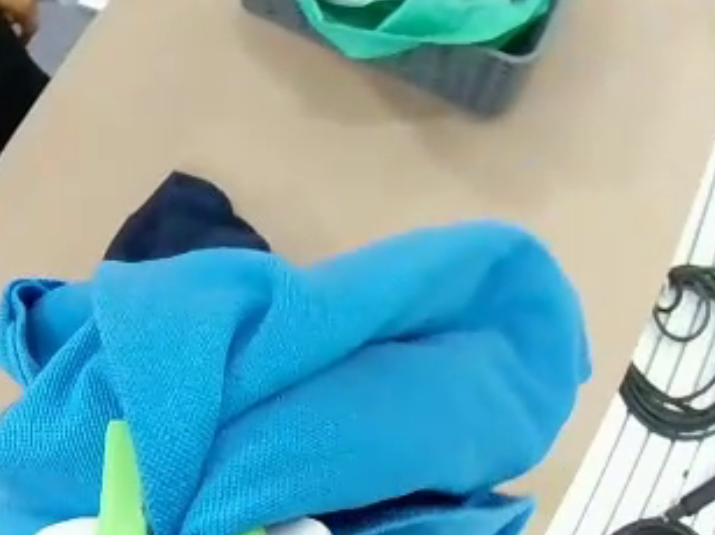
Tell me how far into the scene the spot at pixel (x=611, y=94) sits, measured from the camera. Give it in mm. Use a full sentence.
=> The spot at pixel (x=611, y=94) lies at roughly 771 mm from the camera.
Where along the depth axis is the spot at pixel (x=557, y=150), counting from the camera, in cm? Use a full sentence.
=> The camera is separated from the spot at pixel (x=557, y=150) by 75.5 cm.
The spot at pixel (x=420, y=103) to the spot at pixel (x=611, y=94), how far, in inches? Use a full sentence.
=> The Euclidean distance from the spot at pixel (x=420, y=103) to the spot at pixel (x=611, y=94) measures 7.3 in.
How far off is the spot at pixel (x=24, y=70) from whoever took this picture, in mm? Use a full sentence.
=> The range from the camera to the spot at pixel (x=24, y=70) is 954 mm.
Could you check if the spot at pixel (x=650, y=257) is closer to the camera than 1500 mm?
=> Yes.
